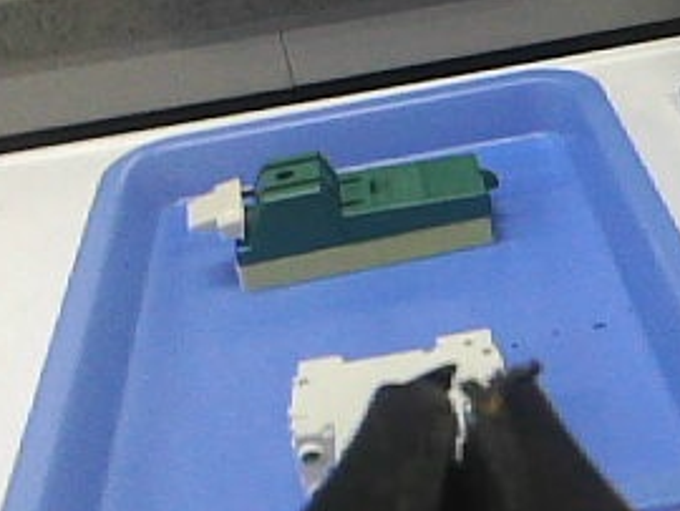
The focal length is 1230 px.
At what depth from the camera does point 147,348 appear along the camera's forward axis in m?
0.55

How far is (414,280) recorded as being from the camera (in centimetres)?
55.5

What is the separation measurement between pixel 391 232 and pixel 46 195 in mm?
234

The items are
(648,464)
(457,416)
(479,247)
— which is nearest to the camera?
(457,416)

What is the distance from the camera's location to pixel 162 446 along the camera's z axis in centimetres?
49.5

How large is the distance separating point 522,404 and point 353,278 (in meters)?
0.46

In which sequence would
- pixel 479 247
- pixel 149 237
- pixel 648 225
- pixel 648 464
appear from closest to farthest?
1. pixel 648 464
2. pixel 648 225
3. pixel 479 247
4. pixel 149 237

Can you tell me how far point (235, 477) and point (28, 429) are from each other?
0.08m

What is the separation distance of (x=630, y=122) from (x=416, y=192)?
148mm

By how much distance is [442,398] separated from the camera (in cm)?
11.6

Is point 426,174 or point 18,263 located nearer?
point 426,174

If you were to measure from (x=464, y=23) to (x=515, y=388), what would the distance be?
0.63 m

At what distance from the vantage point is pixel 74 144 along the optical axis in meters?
0.75

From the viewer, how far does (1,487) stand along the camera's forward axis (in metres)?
0.50

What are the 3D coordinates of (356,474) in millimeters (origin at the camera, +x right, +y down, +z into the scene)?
(1, 17, 99)

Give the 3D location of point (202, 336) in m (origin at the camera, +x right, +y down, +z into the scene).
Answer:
(-0.059, 0.035, 0.551)

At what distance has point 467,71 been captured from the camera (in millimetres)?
738

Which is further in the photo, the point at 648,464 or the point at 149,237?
the point at 149,237

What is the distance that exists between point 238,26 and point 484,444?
63.4 centimetres

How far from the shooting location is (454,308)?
1.742ft

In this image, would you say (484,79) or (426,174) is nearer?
(426,174)

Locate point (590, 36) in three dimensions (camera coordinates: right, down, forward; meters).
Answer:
(0.150, -0.132, 0.726)

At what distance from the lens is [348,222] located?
0.56 m
